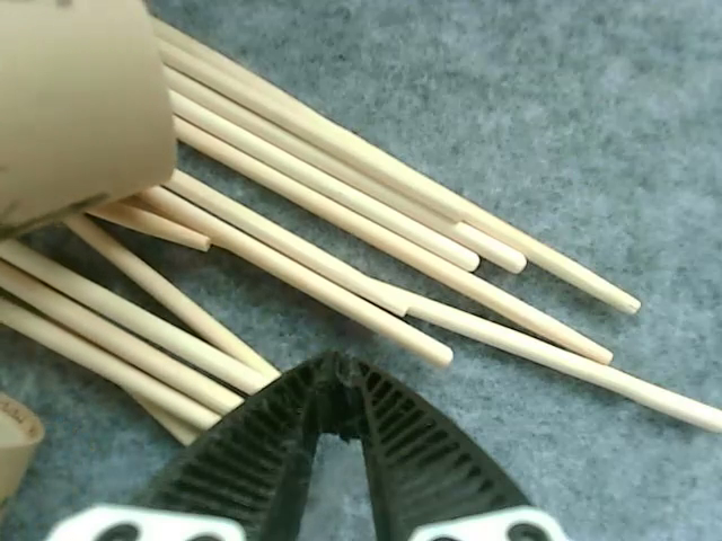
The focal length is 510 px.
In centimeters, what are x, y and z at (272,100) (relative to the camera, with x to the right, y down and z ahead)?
(-2.8, -4.7, 14.0)

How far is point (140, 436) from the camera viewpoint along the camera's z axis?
0.437ft

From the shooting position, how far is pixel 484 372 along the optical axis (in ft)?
0.448

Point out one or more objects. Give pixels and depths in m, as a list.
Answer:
- chopsticks (346, 216): 0.138 m

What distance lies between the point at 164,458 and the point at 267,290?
0.051m

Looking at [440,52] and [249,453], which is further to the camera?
[440,52]

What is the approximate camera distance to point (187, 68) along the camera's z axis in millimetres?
142

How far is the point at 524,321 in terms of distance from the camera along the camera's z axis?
13.5 centimetres

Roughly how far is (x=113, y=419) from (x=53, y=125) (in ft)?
0.262

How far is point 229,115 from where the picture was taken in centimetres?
14.1

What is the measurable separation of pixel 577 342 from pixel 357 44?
104mm

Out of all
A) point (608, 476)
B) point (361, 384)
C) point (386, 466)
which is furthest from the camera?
point (608, 476)

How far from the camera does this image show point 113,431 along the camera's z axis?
13.3cm

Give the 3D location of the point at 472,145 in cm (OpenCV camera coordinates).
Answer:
(2.8, -3.6, 14.5)

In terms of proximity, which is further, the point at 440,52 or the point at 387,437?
the point at 440,52

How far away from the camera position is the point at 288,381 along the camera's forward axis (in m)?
0.106

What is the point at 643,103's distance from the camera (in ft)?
0.485

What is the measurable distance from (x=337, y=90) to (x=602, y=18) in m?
0.082
